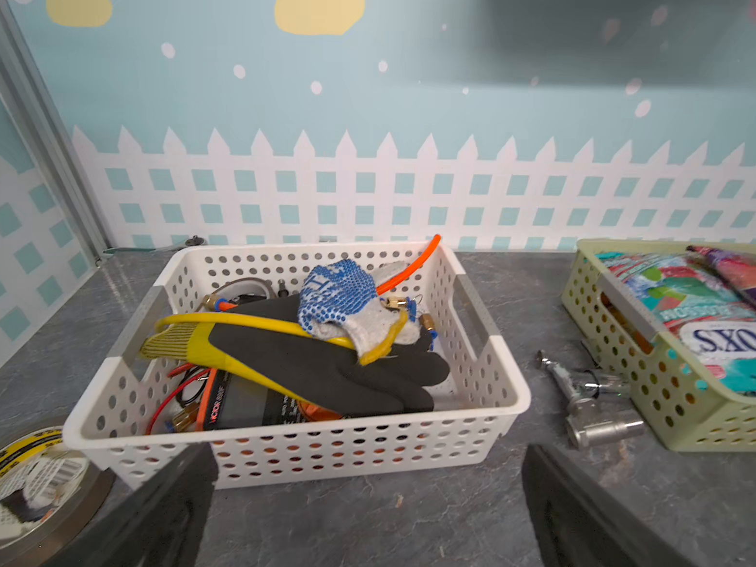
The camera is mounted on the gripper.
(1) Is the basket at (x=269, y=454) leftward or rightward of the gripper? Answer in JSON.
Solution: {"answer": "left"}
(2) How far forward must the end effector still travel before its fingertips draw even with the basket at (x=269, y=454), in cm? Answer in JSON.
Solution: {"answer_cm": 8.3}
